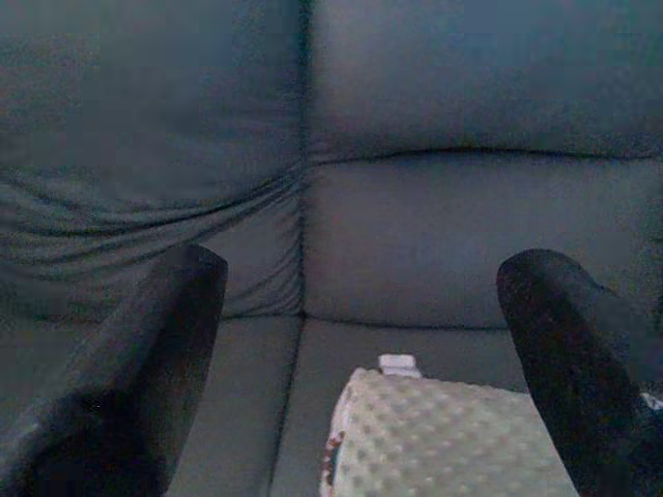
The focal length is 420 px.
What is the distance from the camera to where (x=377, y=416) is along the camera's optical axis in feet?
1.431

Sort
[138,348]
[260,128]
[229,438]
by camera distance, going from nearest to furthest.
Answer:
[138,348], [229,438], [260,128]

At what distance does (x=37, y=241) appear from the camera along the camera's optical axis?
609 millimetres

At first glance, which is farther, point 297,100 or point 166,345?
point 297,100

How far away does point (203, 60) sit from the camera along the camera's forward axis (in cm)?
52.8

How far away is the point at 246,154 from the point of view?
59.8 centimetres

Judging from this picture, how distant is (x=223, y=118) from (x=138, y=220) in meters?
0.192

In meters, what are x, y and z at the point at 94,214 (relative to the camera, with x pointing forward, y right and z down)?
(0.595, -0.342, -0.047)

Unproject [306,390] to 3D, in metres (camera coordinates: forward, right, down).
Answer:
(0.553, -0.038, 0.189)

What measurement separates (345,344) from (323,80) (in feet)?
1.236

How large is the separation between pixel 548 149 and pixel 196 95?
0.491 m

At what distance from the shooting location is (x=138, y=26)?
1.653ft

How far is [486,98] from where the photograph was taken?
0.554 meters

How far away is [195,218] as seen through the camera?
616mm

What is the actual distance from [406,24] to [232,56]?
0.737 ft

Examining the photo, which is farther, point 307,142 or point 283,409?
point 307,142

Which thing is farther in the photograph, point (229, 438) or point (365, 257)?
point (365, 257)

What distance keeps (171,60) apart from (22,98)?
198 millimetres

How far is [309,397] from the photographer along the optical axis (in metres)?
0.543

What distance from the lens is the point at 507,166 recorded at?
0.610 metres

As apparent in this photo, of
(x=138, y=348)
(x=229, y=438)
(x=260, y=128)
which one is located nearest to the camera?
(x=138, y=348)

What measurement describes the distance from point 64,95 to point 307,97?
311 millimetres

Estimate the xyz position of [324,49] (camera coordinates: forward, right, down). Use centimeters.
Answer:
(56.2, -1.4, -26.6)
